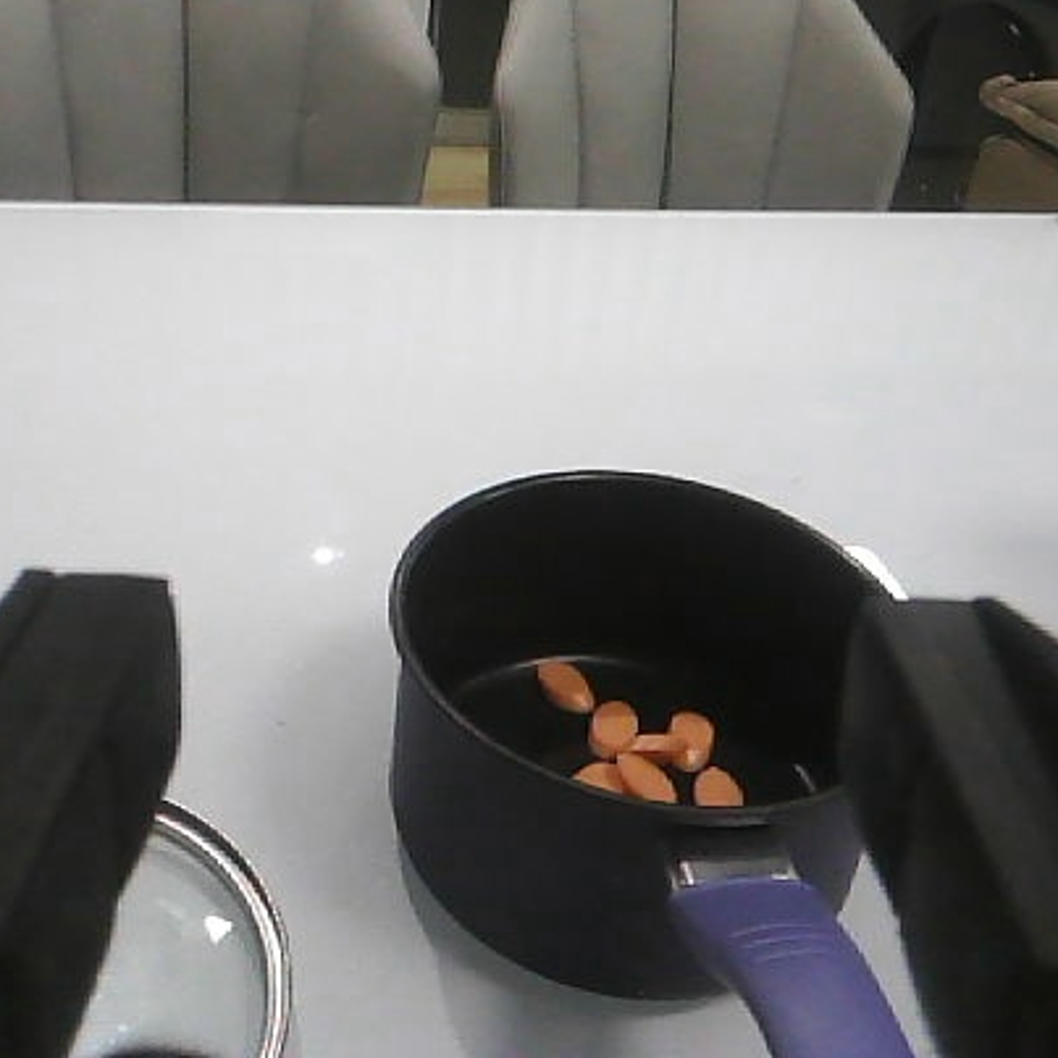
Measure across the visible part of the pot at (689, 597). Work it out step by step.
Physical size ≈ 17.0 cm
Opposite edges: (649, 476), (649, 996)
Size in the image = 996 − 476 = 520 px
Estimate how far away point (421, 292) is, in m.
0.816
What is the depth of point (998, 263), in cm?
97.9
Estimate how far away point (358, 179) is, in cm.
132.9
